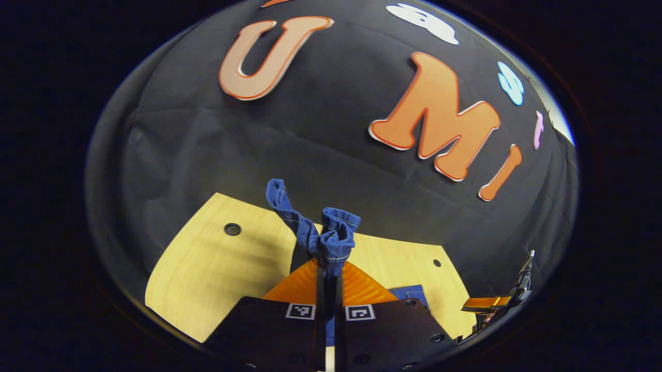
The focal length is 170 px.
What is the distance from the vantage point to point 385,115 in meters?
0.368

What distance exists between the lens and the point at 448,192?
50.8cm

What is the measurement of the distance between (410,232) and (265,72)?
33.45 inches

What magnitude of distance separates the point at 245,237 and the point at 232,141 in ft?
1.142

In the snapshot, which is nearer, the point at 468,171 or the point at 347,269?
the point at 347,269

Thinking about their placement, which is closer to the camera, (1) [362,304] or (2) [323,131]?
(1) [362,304]

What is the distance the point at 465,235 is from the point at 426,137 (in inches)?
30.06

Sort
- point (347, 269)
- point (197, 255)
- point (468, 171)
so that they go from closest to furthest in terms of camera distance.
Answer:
point (347, 269), point (197, 255), point (468, 171)

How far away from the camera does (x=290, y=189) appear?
536 millimetres

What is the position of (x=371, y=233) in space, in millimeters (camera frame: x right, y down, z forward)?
(172, 212, 655)

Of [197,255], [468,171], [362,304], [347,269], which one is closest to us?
[362,304]

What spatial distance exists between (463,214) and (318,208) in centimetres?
66.6

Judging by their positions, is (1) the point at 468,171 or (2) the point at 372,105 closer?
(2) the point at 372,105

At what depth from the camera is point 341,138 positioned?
1.371 ft

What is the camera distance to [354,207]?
0.572m

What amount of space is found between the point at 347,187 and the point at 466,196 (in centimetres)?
51.0

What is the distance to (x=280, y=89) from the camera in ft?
1.110

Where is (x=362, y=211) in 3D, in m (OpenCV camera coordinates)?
(0.116, 0.089, 0.582)

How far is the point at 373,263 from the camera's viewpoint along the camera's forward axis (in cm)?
53.8

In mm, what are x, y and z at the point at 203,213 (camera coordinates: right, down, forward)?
(-447, 95, 452)

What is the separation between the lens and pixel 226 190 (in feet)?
1.840

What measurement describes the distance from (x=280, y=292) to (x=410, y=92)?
486mm

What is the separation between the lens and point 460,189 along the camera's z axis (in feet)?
1.628
